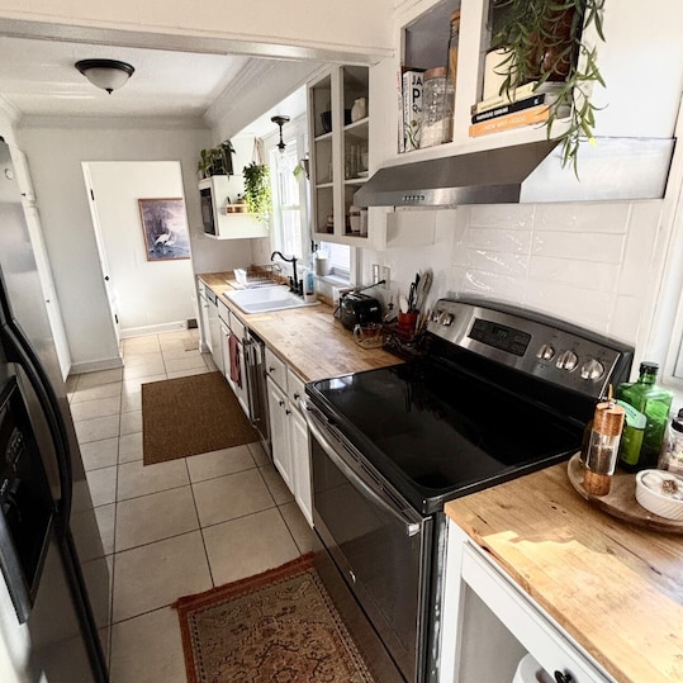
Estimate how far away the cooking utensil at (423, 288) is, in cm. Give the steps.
Edges: (429, 269), (417, 311)
Physical span ≈ 20.7 cm
Span in pixels = √((429 − 417)² + (311 − 269)²) = 44 px
Focal length ≈ 440 px
Depth = focal length × physical span / span in pixels = 440 × 20.7 / 44 = 207.0 cm
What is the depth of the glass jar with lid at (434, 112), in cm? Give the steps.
Edges: (438, 67), (435, 146)
Physical span ≈ 25.5 cm
Span in pixels = √((438 − 435)² + (146 − 67)²) = 79 px
Depth = focal length × physical span / span in pixels = 440 × 25.5 / 79 = 142.0 cm
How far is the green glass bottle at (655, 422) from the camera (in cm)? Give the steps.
Edges: (643, 362), (645, 469)
Physical span ≈ 26.4 cm
Span in pixels = √((645 − 643)² + (469 − 362)²) = 107 px
Depth = focal length × physical span / span in pixels = 440 × 26.4 / 107 = 108.6 cm
